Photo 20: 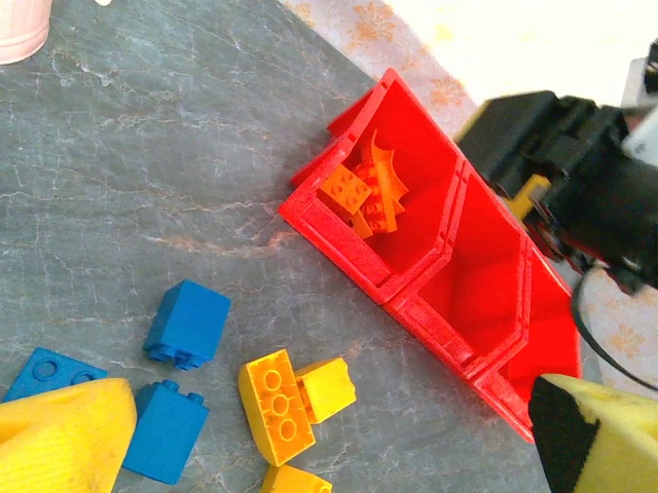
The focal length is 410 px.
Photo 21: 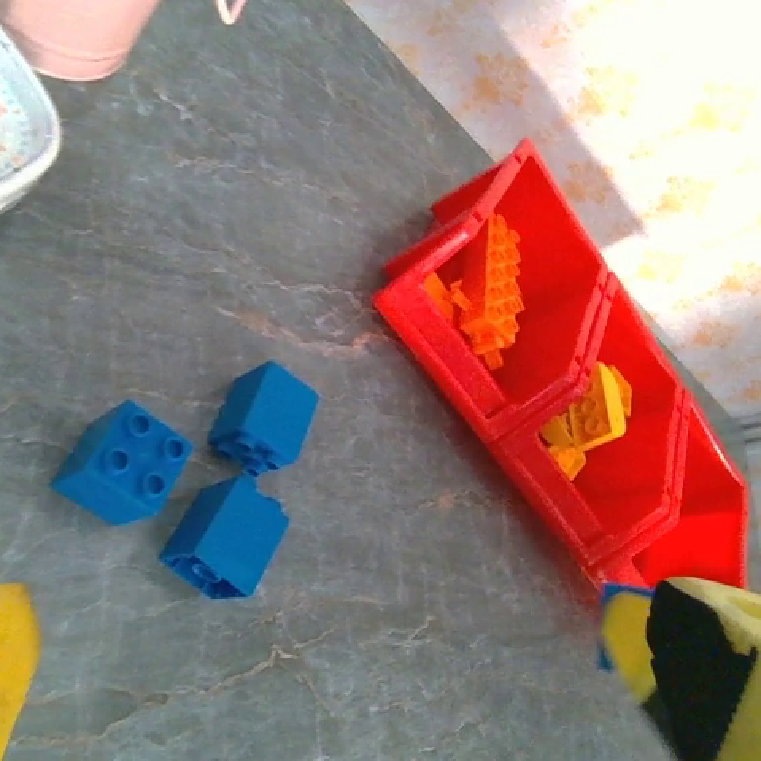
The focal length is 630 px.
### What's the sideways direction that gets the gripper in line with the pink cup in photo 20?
Left.

